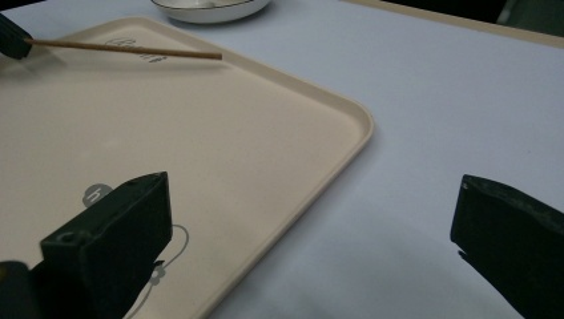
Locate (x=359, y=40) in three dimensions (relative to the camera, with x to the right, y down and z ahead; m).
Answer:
(0.091, -0.138, 0.334)

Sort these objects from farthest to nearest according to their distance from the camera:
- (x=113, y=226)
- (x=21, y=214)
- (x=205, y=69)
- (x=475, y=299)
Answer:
1. (x=205, y=69)
2. (x=21, y=214)
3. (x=475, y=299)
4. (x=113, y=226)

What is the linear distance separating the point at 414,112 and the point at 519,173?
0.279ft

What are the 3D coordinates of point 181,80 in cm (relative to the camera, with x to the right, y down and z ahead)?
(-10.0, -7.9, 28.9)

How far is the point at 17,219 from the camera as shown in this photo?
0.601ft

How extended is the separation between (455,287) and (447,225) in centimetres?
3.7

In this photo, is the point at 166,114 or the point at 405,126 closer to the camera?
the point at 405,126

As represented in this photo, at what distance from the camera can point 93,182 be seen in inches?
7.94

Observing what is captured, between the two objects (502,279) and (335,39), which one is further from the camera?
(335,39)

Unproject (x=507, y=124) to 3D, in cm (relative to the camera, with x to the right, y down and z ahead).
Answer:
(18.0, -2.8, 22.9)

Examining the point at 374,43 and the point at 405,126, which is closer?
the point at 405,126

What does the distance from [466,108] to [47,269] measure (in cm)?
28.4

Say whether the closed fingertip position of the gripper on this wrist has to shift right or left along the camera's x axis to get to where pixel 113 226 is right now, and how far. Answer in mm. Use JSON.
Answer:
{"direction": "left", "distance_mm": 45}

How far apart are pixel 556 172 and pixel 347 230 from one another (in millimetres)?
153

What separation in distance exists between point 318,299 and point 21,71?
0.39 metres

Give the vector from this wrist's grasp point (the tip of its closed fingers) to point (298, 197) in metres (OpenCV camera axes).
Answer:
(0.002, 0.018, 0.074)

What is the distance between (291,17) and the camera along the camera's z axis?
15.18 inches

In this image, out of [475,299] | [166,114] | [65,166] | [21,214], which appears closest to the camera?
[475,299]

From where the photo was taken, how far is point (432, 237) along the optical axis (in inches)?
6.51

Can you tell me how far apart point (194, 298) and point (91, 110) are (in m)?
0.21

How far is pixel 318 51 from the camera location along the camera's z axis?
1.055 ft

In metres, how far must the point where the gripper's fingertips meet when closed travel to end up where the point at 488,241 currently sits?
0.06

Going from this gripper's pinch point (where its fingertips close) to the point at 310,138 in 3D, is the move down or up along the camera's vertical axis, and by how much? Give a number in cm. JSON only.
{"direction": "up", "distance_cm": 2.2}

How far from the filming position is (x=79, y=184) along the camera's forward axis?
202 millimetres

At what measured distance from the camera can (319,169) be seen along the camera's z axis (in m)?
0.20

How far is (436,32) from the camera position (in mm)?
342

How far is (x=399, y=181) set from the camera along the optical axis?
0.19m
